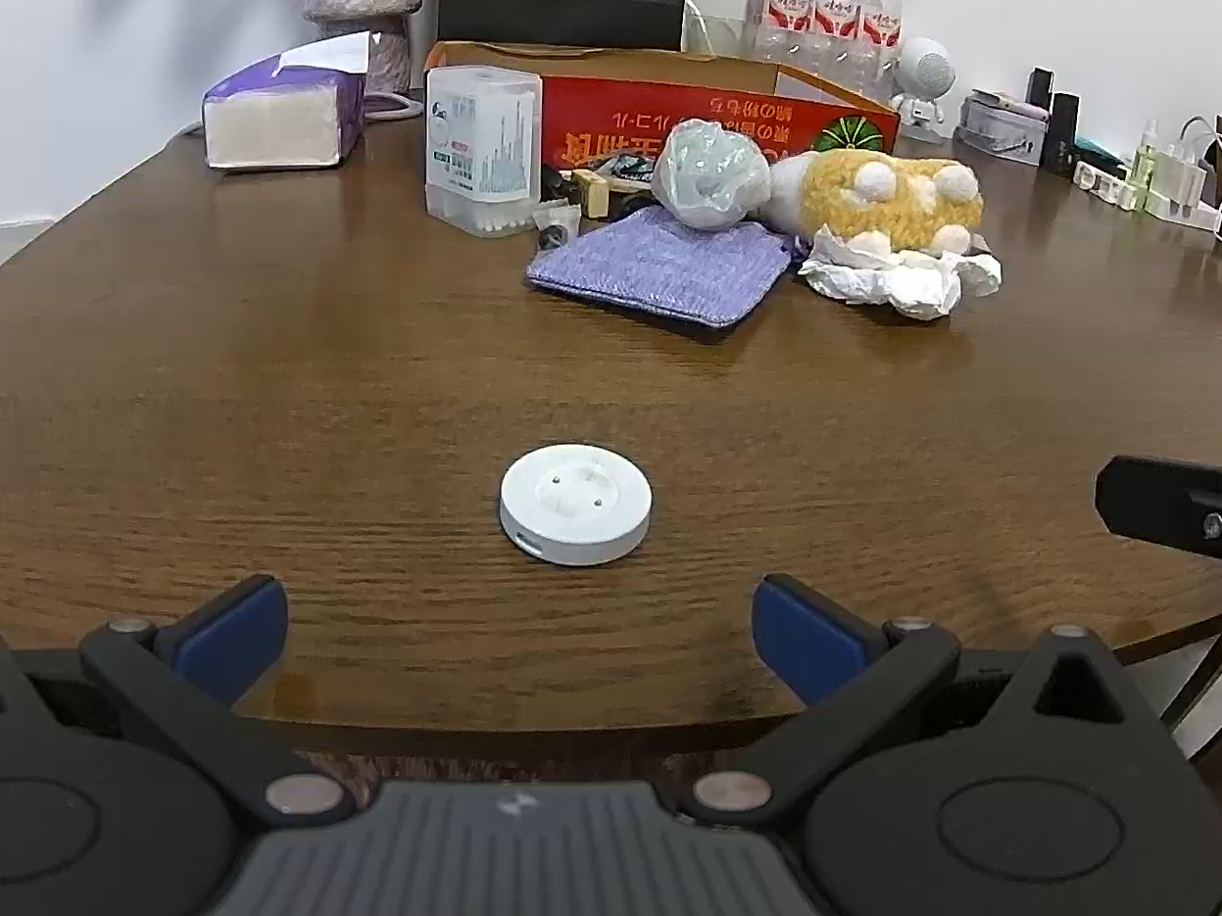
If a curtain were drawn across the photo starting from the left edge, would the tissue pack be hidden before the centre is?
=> yes
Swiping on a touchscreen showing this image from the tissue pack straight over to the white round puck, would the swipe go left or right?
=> right
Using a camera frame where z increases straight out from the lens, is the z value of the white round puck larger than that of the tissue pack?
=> no
